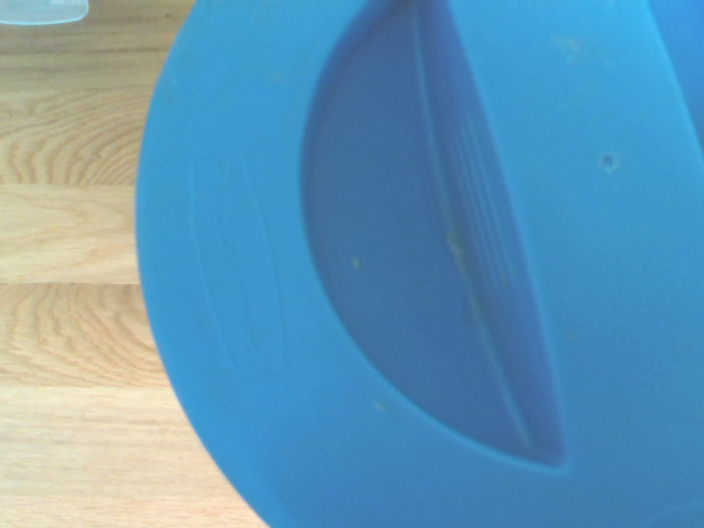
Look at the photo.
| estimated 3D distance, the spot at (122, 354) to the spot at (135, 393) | 20 millimetres |
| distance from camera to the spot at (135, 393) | 330 millimetres |
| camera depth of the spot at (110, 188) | 345 millimetres |
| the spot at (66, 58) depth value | 354 millimetres |
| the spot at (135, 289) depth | 338 millimetres |
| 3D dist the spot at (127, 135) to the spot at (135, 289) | 81 millimetres |
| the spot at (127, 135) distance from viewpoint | 349 millimetres |
